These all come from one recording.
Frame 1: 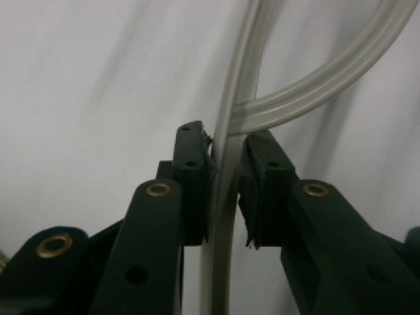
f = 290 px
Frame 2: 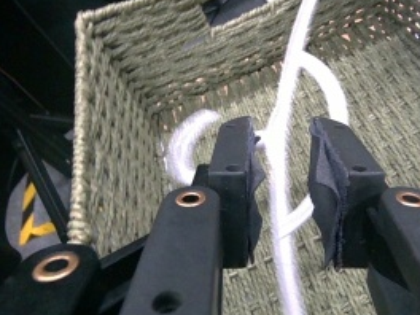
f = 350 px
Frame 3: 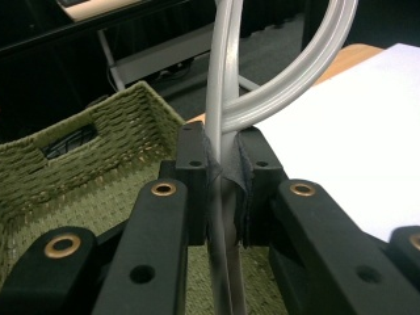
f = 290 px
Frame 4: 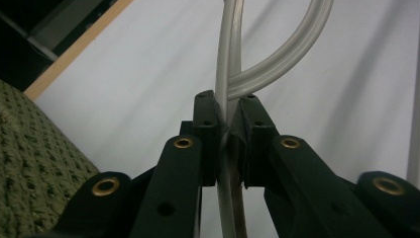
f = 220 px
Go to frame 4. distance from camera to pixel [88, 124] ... 27 cm
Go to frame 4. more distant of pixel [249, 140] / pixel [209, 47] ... pixel [209, 47]
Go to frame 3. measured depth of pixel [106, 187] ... 41 cm
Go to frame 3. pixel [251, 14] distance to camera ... 234 cm
